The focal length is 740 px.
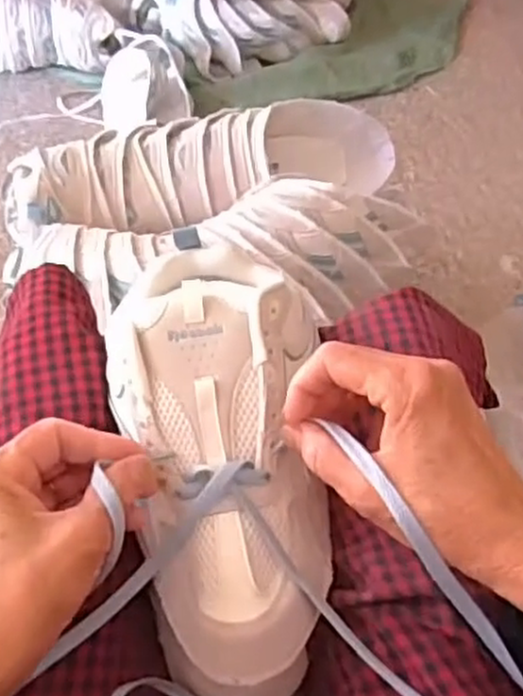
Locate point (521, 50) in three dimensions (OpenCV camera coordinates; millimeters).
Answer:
(546, -626, 1543)

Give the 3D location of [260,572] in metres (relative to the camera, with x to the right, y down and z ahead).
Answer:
(-0.001, 0.112, 0.377)

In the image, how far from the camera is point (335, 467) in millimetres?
358

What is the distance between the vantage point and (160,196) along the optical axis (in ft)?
2.884

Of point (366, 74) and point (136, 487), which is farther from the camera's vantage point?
point (366, 74)

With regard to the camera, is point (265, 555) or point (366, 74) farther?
point (366, 74)

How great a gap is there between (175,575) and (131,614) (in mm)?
40

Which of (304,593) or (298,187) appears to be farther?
(298,187)

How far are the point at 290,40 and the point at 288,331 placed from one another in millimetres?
1194

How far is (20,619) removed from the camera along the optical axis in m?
0.308

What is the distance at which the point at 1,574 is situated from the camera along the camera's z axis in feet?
1.032

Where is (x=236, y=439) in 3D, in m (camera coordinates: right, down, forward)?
(-0.014, 0.049, 0.397)

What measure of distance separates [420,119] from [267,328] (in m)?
1.093

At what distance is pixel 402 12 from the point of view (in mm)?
1621

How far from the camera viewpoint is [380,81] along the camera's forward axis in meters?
1.452

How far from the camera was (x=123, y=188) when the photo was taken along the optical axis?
34.17 inches

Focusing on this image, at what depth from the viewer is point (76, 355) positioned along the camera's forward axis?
1.475 feet

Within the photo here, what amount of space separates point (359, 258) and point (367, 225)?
41 millimetres

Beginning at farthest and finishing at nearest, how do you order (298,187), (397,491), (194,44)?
(194,44)
(298,187)
(397,491)

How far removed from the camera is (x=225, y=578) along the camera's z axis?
0.374 m

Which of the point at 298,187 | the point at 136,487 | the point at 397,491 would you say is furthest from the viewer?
the point at 298,187

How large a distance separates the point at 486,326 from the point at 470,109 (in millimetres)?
560

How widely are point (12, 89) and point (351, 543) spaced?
1.368 metres
